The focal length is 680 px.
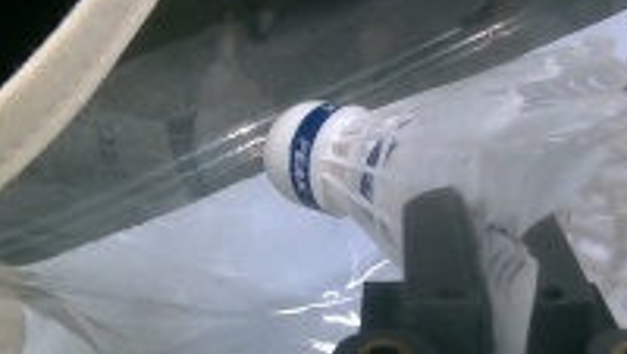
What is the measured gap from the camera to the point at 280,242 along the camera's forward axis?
323 millimetres

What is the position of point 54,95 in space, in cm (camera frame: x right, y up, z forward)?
(-3.4, 1.1, 9.6)

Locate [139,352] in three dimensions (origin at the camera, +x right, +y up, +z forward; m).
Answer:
(-0.072, -0.074, 0.297)

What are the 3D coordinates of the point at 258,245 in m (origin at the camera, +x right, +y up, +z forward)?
(-0.024, -0.032, 0.323)

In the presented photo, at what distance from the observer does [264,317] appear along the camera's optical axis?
29.8cm

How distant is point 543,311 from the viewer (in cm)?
7.4

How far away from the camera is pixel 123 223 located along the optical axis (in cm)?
35.3

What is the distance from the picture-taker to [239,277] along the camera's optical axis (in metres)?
0.314

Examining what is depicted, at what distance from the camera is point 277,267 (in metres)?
0.313

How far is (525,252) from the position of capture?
3.43 inches

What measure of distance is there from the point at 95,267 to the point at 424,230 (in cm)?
26.9

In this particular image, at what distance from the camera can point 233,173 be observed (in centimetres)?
36.1

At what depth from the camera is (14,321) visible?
15.3cm

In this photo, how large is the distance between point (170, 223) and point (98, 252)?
0.036 meters
